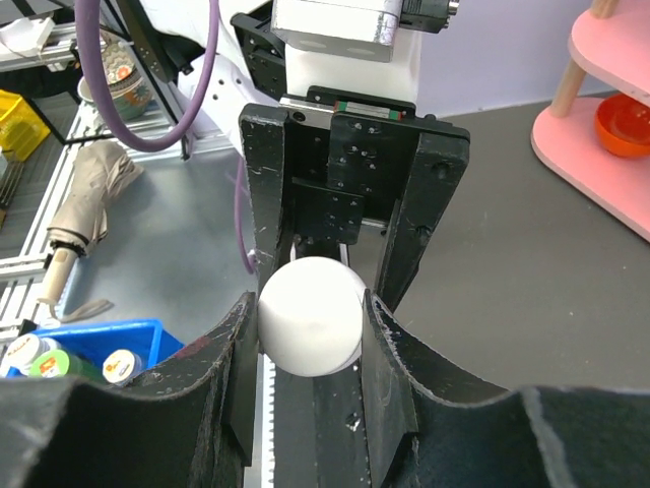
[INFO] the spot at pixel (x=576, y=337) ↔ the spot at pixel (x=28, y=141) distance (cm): 251.9
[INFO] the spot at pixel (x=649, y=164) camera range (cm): 58.8
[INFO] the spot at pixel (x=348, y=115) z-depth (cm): 17.1
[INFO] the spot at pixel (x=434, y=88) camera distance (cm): 75.2
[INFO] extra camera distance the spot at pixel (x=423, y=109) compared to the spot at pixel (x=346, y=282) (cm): 64.8
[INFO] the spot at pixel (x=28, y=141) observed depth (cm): 205.7
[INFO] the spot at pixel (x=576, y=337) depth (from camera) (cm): 50.6
